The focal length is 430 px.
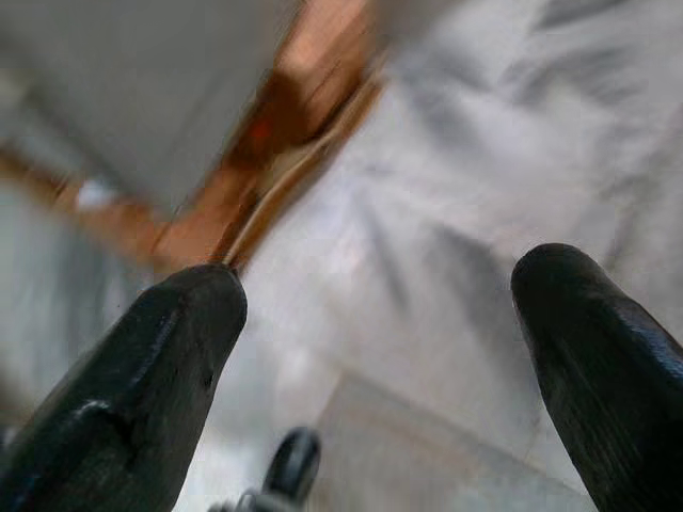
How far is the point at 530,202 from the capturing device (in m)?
0.844

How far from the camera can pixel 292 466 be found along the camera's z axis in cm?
62.3

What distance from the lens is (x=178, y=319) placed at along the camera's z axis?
2.76 inches

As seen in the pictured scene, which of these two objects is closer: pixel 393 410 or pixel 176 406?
pixel 176 406

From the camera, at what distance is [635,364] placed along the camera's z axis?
0.062 m

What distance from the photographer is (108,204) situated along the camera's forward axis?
58.9 cm

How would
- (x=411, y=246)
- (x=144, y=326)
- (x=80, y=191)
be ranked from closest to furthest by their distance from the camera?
(x=144, y=326) < (x=80, y=191) < (x=411, y=246)

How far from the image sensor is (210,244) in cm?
70.8

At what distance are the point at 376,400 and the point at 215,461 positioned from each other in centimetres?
26.1

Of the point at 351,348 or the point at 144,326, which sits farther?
the point at 351,348

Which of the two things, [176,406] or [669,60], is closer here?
[176,406]

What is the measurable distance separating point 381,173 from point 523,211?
28.6cm

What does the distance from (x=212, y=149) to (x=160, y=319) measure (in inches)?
23.63

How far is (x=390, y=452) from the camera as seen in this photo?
2.174 feet

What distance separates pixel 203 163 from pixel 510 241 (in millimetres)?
565

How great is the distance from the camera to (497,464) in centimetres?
66.2

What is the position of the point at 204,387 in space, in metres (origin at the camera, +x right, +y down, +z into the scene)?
(-0.026, 0.027, 0.084)

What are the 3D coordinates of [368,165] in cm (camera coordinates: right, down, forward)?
(5.6, -16.7, 85.2)

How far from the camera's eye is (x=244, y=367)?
27.53 inches

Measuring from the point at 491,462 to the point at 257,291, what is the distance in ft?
1.519

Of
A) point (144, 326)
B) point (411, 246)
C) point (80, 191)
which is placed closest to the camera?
point (144, 326)

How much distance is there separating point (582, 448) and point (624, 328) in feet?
0.077

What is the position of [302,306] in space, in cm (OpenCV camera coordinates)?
(-6.4, 9.6, 74.1)
